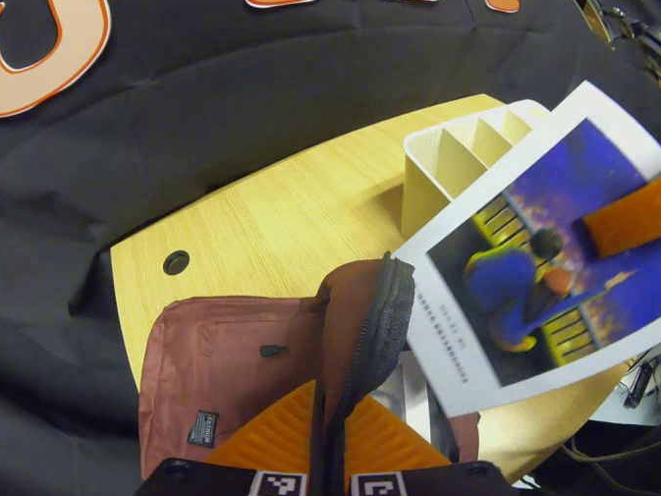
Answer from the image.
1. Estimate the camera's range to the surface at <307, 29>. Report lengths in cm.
Somewhere near 36.4 centimeters.
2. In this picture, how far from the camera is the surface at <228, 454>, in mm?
75 millimeters, roughly.
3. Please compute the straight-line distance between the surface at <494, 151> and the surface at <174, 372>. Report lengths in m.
Just about 0.569 meters.
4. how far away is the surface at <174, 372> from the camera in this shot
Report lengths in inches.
Maybe 12.0 inches.
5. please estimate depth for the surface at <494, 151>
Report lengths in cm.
It's roughly 42.9 centimeters from the lens.
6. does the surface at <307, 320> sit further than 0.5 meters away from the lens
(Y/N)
N
